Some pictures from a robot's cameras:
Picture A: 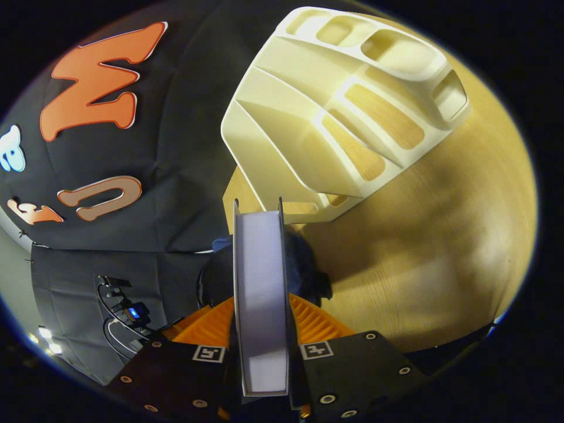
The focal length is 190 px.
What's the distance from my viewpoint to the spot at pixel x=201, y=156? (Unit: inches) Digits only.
22.7
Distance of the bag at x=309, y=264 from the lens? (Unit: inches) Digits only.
13.6
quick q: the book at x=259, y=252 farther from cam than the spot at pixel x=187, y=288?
Nope.
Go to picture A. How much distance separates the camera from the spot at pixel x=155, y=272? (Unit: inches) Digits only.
30.3
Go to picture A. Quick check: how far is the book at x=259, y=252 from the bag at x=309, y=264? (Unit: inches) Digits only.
9.8
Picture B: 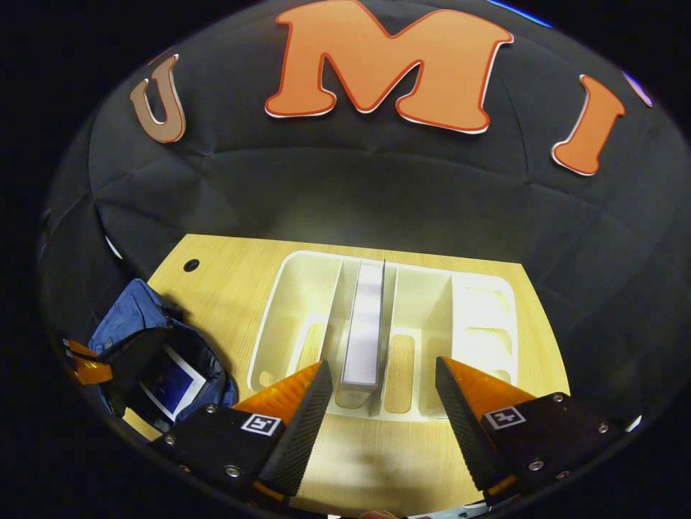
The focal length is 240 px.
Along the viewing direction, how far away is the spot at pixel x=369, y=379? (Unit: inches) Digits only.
6.4
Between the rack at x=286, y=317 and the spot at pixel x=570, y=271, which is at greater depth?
spot at pixel x=570, y=271
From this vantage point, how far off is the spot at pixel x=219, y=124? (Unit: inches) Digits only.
12.2
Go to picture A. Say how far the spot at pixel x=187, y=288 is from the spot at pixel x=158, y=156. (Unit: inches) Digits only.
31.6
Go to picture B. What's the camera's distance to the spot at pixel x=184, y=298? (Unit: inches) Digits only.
18.8
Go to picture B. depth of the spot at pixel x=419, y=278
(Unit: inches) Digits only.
12.7
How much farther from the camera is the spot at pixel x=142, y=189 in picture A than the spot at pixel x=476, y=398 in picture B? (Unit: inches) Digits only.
18.5
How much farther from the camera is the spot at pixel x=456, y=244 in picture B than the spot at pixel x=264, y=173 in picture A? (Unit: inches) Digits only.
8.5
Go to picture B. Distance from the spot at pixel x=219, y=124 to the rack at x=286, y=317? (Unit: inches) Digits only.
16.4
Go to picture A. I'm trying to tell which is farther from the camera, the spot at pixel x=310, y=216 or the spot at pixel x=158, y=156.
spot at pixel x=158, y=156
